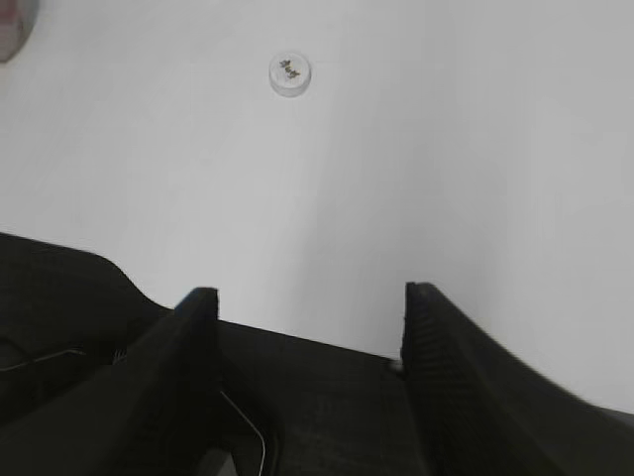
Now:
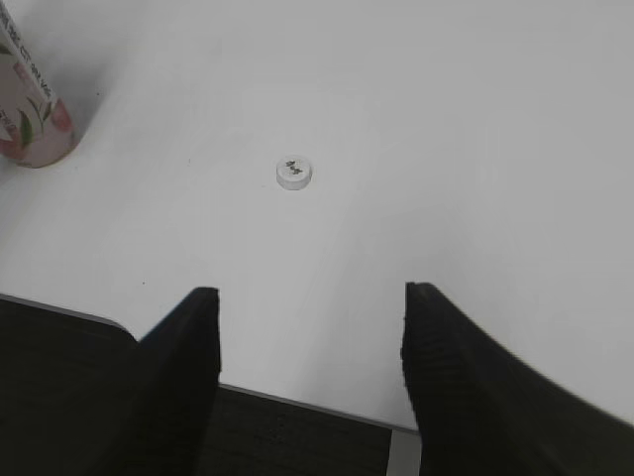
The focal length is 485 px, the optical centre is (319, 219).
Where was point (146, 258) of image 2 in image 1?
[125, 183]
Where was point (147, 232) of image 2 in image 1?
[123, 151]
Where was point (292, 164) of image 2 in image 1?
[288, 64]
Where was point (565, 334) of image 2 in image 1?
[582, 270]
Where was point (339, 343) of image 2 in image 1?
[340, 280]
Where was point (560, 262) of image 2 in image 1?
[589, 187]
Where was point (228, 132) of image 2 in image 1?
[208, 17]
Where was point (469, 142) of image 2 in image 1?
[502, 31]
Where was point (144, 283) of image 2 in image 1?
[126, 212]
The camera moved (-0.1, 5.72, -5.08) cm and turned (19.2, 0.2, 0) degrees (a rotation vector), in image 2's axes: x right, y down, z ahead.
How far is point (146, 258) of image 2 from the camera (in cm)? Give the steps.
Match in image 1: (125, 183)
Lens distortion: small
Corrected for the turn = (125, 183) rotated by (-19.2, -0.2, 0) degrees = (117, 349)
Shift in y = 349 - 258 = 91 px
Pixels from centre = 349 - 219 = 130 px
Depth = (focal length * move down - pixels from centre * move ahead) / shift = (485 * 5.72 - 130 * (-5.08)) / 91 = (2774.2 - (-660.4)) / 91 = 3434.6 / 91 = 37.7 cm
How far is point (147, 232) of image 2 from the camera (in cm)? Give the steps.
Match in image 1: (123, 151)
Lens distortion: small
Corrected for the turn = (123, 151) rotated by (-19.2, -0.2, 0) degrees = (119, 315)
Shift in y = 315 - 232 = 83 px
Pixels from centre = 315 - 219 = 96 px
Depth = (focal length * move down - pixels from centre * move ahead) / shift = (485 * 5.72 - 96 * (-5.08)) / 83 = (2774.2 - (-487.68)) / 83 = 3261.88 / 83 = 39.3 cm
